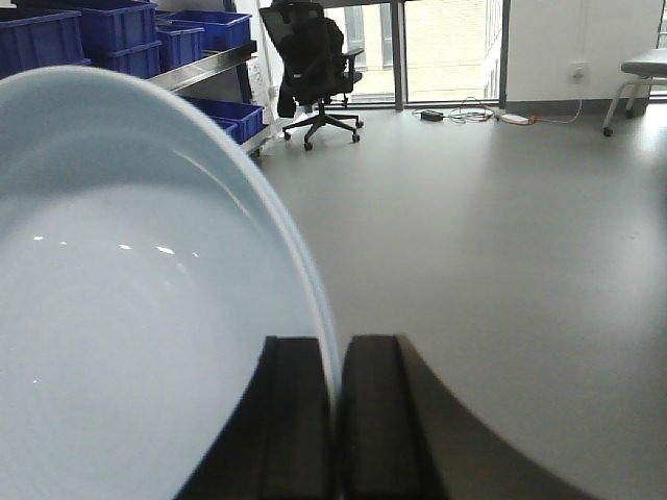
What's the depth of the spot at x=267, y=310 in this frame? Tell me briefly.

Close to 0.14 m.

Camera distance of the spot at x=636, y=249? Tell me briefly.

Looks like 2.01 m.

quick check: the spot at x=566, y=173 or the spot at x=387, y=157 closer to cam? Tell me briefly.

The spot at x=566, y=173, by the look of it.

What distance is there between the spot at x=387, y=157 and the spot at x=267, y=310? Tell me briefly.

3.27 m

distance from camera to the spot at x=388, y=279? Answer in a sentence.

It's about 2.04 m away.

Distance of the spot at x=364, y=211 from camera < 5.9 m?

yes

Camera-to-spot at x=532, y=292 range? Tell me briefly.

1.85 m from the camera.

